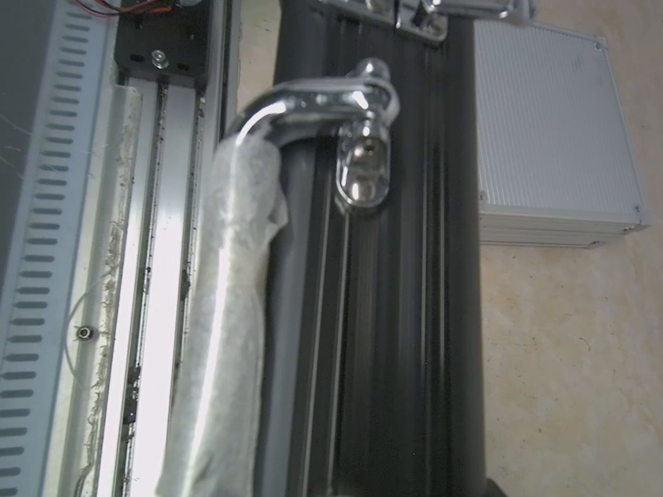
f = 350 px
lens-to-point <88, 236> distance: 10.6 inches.
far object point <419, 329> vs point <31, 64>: Point <31, 64>.
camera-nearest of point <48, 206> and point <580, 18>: Point <48, 206>.
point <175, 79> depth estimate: 12.3 inches.
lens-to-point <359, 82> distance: 2.8 inches.
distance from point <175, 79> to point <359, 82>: 11.5 inches.
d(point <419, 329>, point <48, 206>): 11.9 inches.
